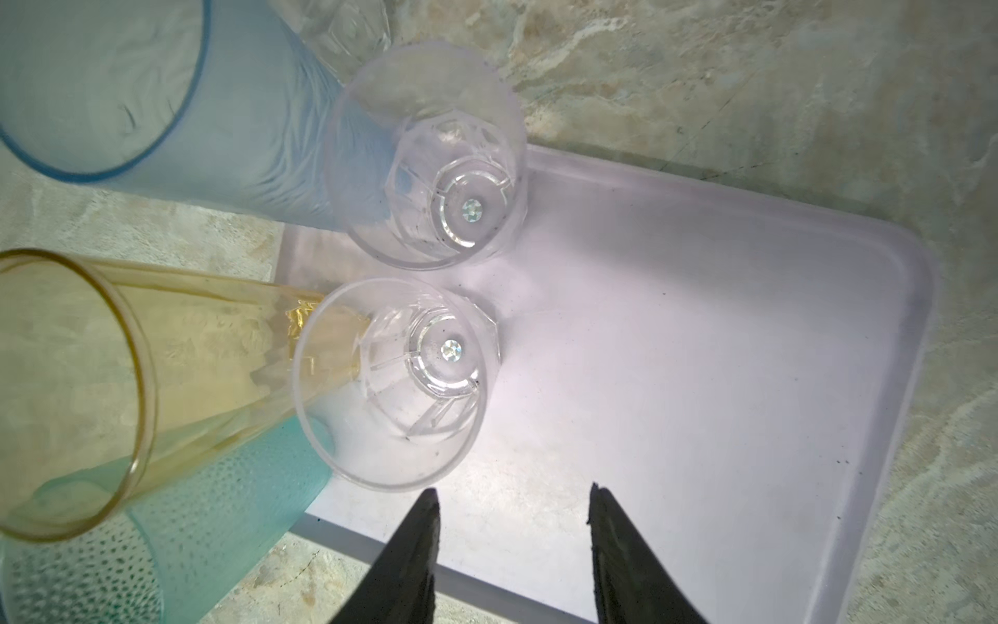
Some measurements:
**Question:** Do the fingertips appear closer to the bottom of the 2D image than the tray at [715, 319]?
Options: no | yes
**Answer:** yes

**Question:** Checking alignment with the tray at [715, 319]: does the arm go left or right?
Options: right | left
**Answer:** right

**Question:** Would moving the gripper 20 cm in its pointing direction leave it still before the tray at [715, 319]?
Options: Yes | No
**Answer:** No

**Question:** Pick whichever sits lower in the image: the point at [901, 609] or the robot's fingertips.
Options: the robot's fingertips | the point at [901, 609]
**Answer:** the point at [901, 609]

